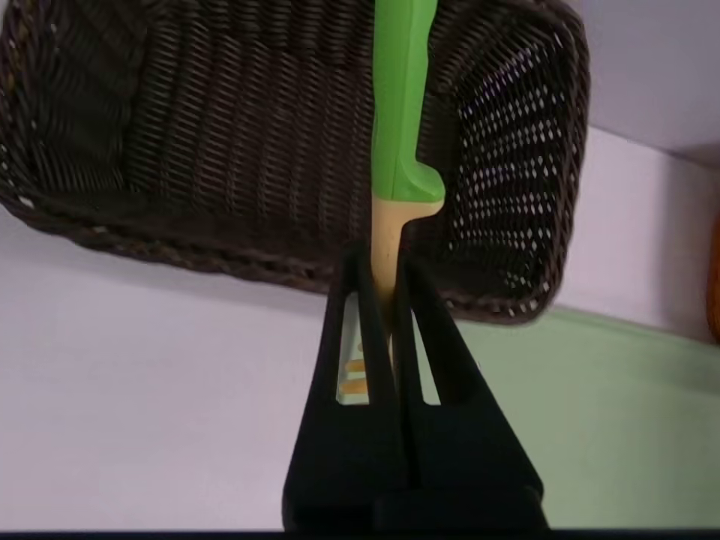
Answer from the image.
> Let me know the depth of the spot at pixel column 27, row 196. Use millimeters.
203 mm
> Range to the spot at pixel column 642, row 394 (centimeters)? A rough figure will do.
41 cm
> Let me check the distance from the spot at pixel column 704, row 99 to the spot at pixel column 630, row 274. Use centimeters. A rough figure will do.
15 cm
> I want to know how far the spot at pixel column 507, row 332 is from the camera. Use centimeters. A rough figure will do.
38 cm
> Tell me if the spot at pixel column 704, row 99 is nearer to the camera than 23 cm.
no
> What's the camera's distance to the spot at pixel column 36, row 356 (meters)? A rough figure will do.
0.28 m
